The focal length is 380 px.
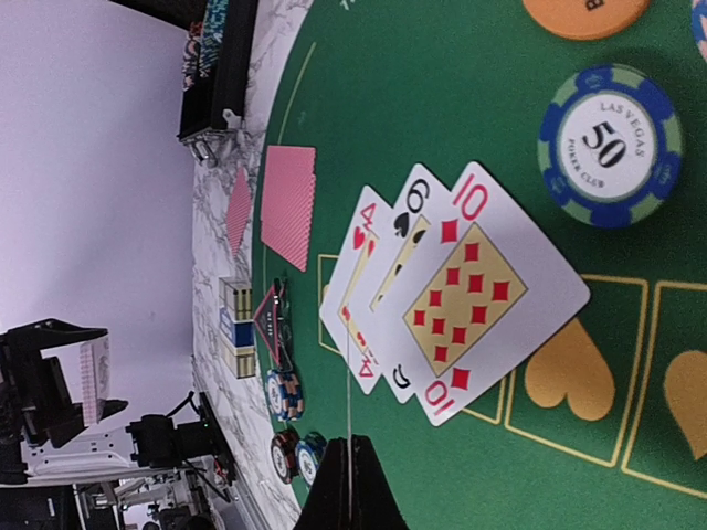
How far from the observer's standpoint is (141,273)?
66.3 centimetres

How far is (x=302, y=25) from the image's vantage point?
0.801 ft

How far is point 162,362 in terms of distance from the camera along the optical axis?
73.2cm

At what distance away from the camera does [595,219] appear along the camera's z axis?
0.257ft

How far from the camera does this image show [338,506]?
0.06m

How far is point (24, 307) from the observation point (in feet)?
1.80

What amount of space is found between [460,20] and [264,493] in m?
0.46

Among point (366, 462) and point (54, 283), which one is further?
point (54, 283)

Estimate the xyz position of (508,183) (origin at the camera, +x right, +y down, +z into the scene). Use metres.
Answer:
(0.054, -0.026, 0.115)

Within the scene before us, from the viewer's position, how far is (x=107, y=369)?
28.1cm

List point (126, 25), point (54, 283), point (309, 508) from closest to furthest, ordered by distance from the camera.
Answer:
point (309, 508)
point (126, 25)
point (54, 283)

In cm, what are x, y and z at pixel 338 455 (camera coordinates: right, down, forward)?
(-0.1, 4.5, 8.1)

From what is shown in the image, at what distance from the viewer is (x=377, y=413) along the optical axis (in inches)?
7.17

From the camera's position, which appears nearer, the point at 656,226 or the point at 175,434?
the point at 656,226

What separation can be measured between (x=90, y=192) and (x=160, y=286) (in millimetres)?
230

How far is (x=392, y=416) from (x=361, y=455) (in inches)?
3.82

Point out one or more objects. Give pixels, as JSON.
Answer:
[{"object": "orange disc", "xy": [586, 11]}]

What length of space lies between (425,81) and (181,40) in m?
0.65
